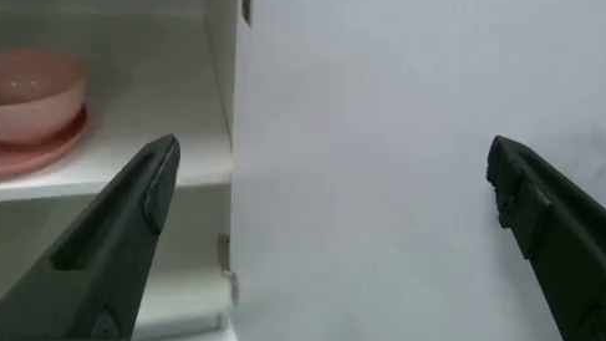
> I want to know how far the point at (559, 187) is from the camera. Use centimeters.
9.2 cm.
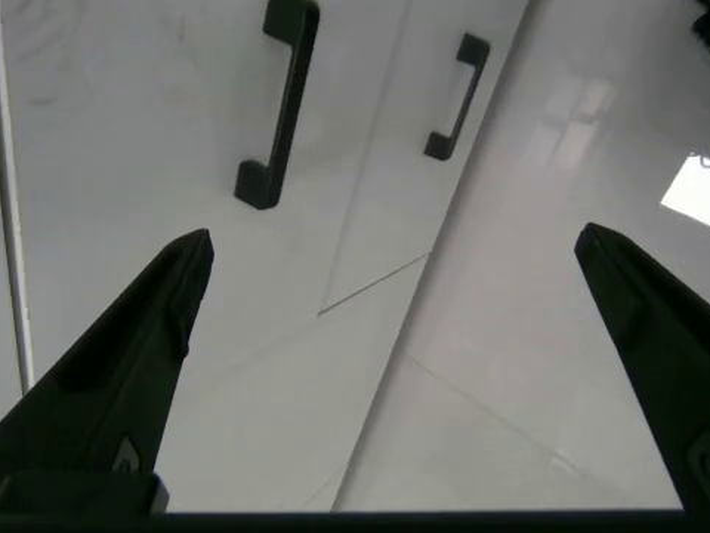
> I want to know how far the point at (159, 46) is from the camera. Use centimeters.
18.3 cm.
